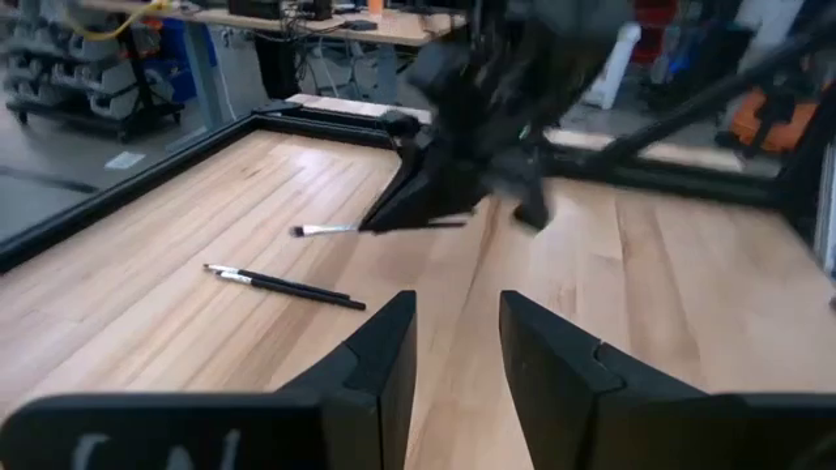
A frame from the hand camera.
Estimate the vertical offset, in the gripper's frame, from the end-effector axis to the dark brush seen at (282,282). Down: 103 mm.
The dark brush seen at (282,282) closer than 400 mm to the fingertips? Yes.
